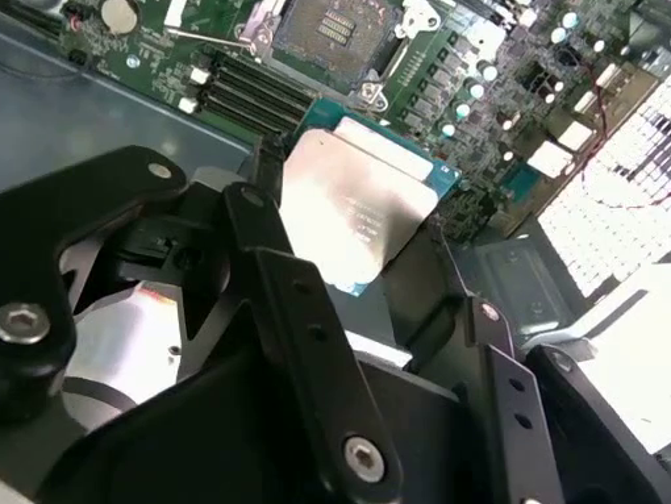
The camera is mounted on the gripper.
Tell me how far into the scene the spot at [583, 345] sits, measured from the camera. 0.259 meters
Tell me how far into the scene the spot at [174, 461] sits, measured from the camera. 0.061 meters
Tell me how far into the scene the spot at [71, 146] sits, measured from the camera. 0.244 meters
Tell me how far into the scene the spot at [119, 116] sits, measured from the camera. 0.289 meters
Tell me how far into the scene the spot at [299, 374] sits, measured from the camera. 0.072 meters
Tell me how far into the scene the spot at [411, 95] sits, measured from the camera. 0.322 meters
